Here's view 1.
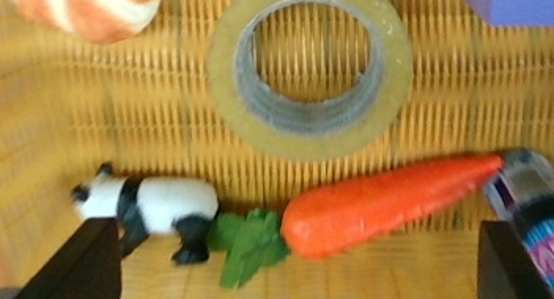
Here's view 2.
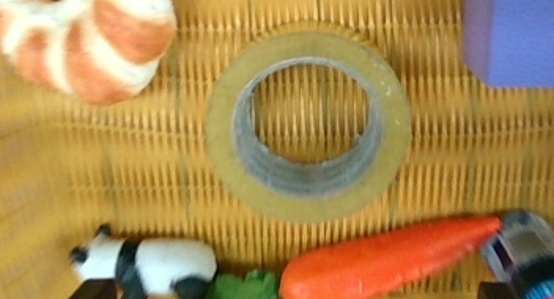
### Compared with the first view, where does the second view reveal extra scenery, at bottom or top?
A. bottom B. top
B

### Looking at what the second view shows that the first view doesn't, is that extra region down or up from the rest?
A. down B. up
B

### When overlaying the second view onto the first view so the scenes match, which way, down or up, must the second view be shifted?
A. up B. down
A

